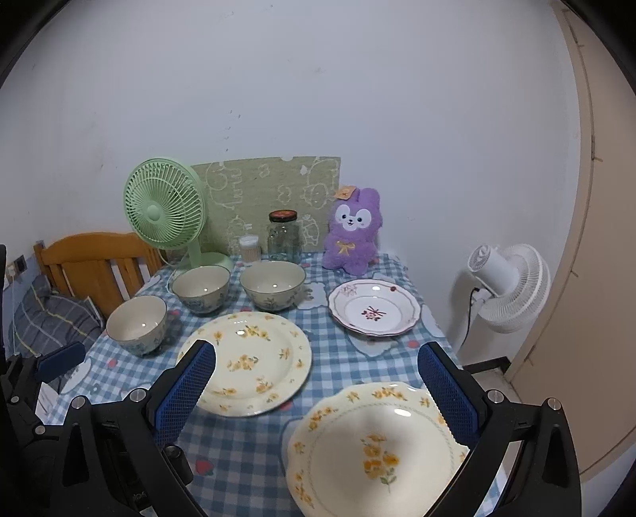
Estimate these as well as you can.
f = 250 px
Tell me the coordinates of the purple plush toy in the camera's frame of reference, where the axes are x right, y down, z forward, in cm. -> [9.9, -13.0, 57.9]
